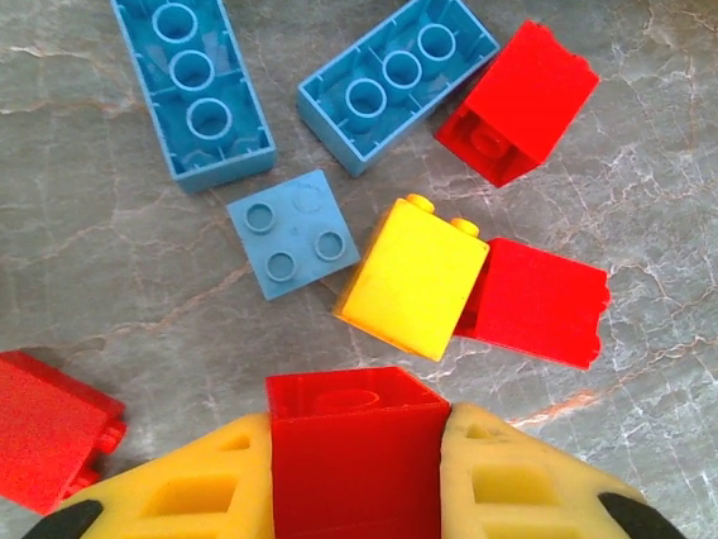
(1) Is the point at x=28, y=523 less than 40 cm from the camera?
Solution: Yes.
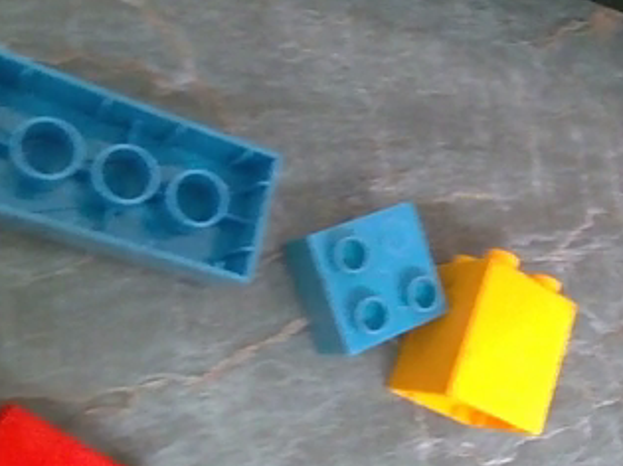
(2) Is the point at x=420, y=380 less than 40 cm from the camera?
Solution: Yes.
